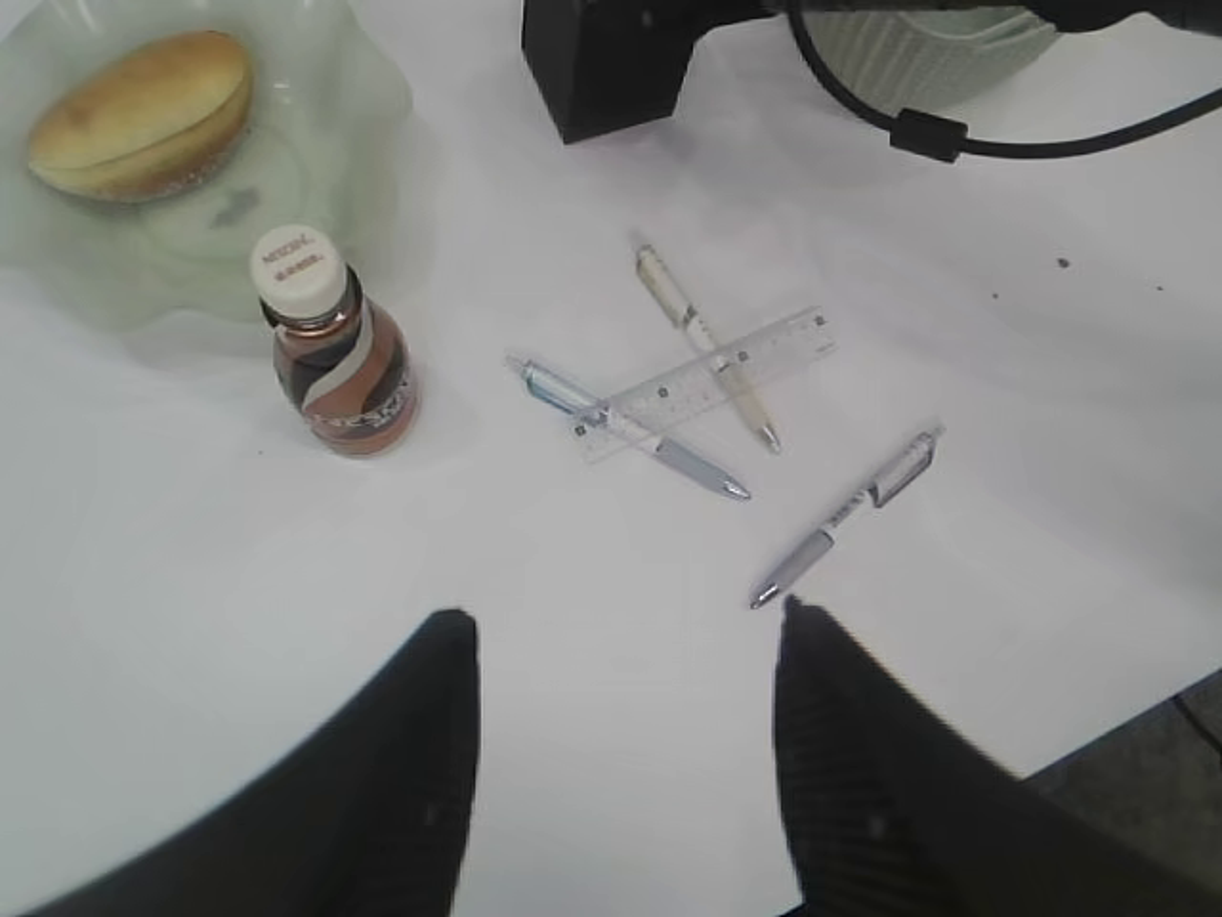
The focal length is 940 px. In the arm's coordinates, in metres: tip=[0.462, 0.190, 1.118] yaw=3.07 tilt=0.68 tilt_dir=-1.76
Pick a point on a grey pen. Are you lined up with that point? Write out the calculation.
Grey pen: pixel (913, 459)
Where the gripper would land, going straight down: (544, 705)
Gap right in the picture: about 0.194 m
Gap up in the picture: about 0.130 m
Picture right, in the arm's axes = (cos(yaw), sin(yaw)) = (cos(3.07), sin(3.07)) = (-0.997, 0.072)
Picture up, in the arm's axes = (-sin(yaw), cos(yaw)) = (-0.072, -0.997)
Move = gap right * picture right + gap up * picture up = 0.194 * (-0.997, 0.072) + 0.130 * (-0.072, -0.997) = (-0.203, -0.116) m
New position = tip + move = (0.462, 0.190) + (-0.203, -0.116) = (0.259, 0.074) m
Length of the move = sqrt((-0.203)^2 + (-0.116)^2) = 0.234 m
Lined up (within 0.02 m)? 0.234 >= 0.02, so no
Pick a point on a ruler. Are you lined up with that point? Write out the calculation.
Ruler: pixel (787, 344)
Where the gripper would land, going straight down: (544, 705)
Gap right in the picture: about 0.129 m
Gap up in the picture: about 0.197 m
Picture right, in the arm's axes = (cos(yaw), sin(yaw)) = (cos(3.07), sin(3.07)) = (-0.997, 0.072)
Picture up, in the arm's axes = (-sin(yaw), cos(yaw)) = (-0.072, -0.997)
Move = gap right * picture right + gap up * picture up = 0.129 * (-0.997, 0.072) + 0.197 * (-0.072, -0.997) = (-0.143, -0.187) m
New position = tip + move = (0.462, 0.190) + (-0.143, -0.187) = (0.319, 0.003) m
Length of the move = sqrt((-0.143)^2 + (-0.187)^2) = 0.235 m
Lined up (within 0.02 m)? 0.235 >= 0.02, so no
